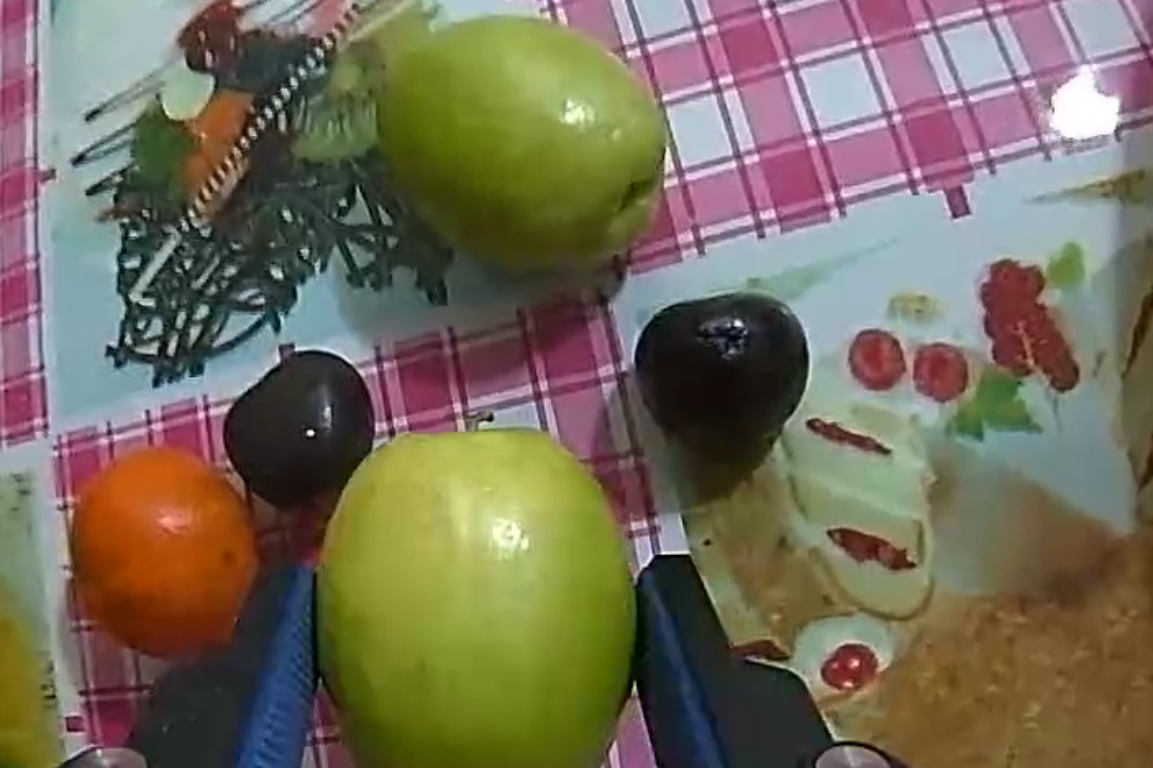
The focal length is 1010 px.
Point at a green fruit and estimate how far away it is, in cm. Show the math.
Pixel: (530, 150)
Opposite edges: (381, 96), (658, 188)
Apparent size = √((658 - 381)² + (188 - 96)²) = 292 px
True size ≈ 4.6 cm
Depth = focal length × true size / apparent size = 1010 × 4.6 / 292 = 15.9 cm
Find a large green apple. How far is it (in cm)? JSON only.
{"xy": [474, 578], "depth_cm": 9.7}
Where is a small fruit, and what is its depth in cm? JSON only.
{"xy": [164, 563], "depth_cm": 15.7}
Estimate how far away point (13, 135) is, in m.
0.23
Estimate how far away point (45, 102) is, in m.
0.23
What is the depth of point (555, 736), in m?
0.10
